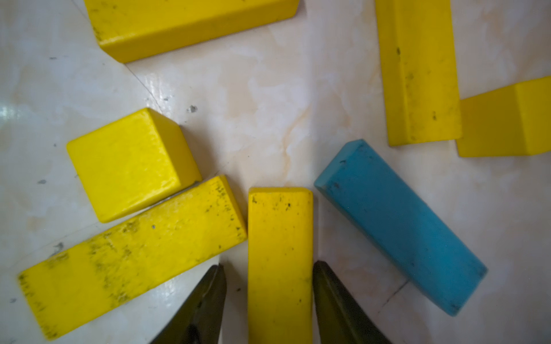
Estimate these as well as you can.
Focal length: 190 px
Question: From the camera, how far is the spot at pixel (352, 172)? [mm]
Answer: about 90 millimetres

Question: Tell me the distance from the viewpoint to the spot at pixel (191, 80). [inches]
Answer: about 3.9 inches

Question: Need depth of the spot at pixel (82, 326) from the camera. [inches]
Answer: about 3.7 inches

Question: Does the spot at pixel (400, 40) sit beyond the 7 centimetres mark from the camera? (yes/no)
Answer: yes

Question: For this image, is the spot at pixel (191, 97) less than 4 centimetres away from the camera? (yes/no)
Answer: no

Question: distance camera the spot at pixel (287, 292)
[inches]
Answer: about 3.4 inches

